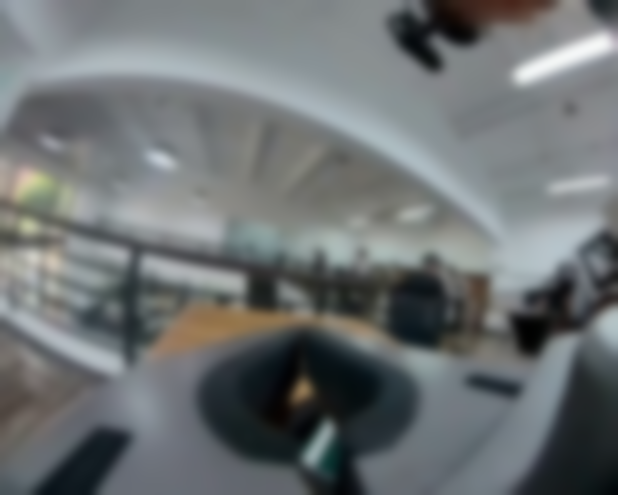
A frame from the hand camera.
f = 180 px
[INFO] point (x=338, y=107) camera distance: 1.30 m
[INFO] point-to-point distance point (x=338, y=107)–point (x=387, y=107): 0.72 m
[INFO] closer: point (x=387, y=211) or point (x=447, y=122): point (x=447, y=122)
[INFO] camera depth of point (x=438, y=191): 1.86 m
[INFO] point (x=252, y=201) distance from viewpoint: 5.74 m
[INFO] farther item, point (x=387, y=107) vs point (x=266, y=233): point (x=266, y=233)
